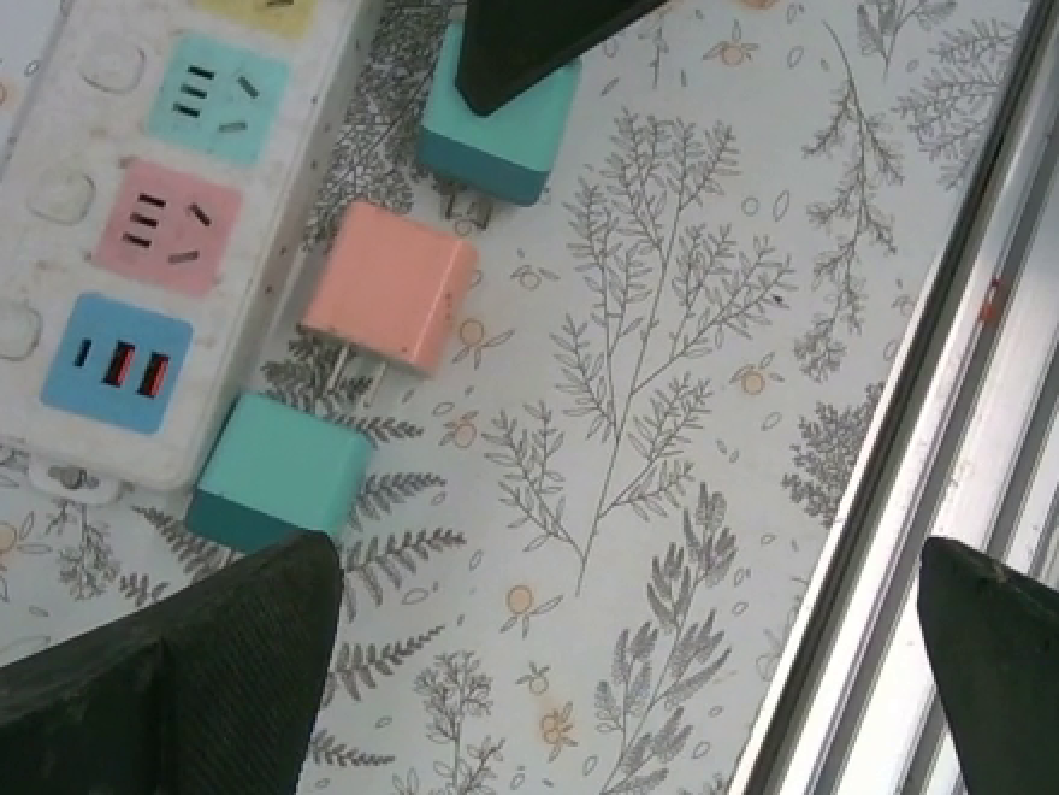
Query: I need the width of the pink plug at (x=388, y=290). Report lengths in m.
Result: 0.04 m
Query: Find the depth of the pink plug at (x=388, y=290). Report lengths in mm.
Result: 283 mm
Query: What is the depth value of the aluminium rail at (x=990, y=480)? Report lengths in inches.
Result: 13 in
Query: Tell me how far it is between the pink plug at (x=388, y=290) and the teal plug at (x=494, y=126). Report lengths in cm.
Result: 6 cm
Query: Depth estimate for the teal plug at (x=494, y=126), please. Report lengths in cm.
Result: 29 cm
